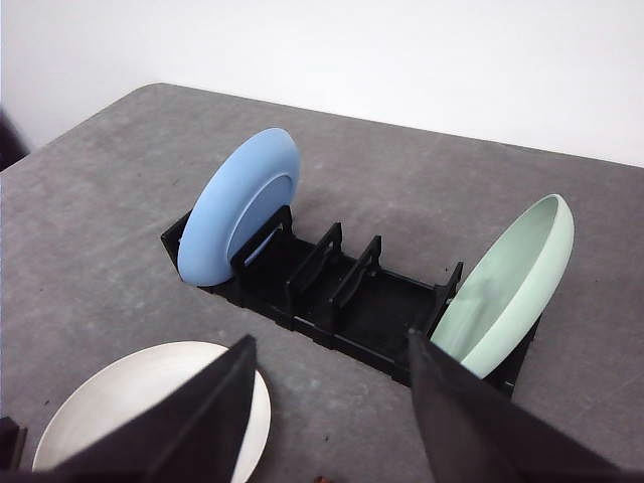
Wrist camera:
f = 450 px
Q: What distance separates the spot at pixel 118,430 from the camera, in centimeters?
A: around 7.8 centimeters
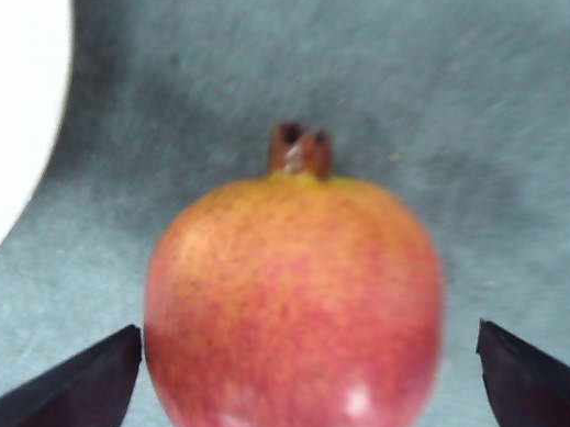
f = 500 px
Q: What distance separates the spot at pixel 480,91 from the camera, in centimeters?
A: around 15.0 centimeters
